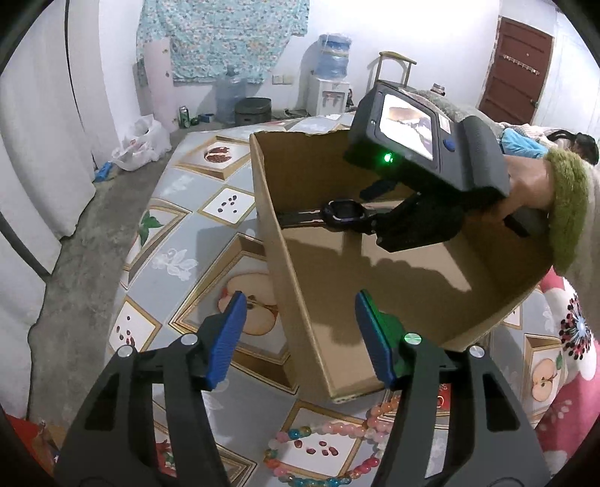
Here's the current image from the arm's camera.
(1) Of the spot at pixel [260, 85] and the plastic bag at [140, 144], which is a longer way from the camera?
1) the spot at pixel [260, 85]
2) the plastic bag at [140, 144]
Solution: 1) the spot at pixel [260, 85]
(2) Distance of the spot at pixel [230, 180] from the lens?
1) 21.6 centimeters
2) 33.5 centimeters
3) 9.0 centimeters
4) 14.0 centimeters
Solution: 2) 33.5 centimeters
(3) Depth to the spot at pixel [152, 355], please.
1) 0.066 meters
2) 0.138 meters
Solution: 1) 0.066 meters
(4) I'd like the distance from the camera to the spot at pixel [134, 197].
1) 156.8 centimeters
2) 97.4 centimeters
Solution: 2) 97.4 centimeters
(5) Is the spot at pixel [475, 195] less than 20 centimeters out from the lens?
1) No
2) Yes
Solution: 2) Yes
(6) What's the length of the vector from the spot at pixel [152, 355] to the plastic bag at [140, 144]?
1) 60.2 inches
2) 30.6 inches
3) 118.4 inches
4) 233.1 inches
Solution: 1) 60.2 inches
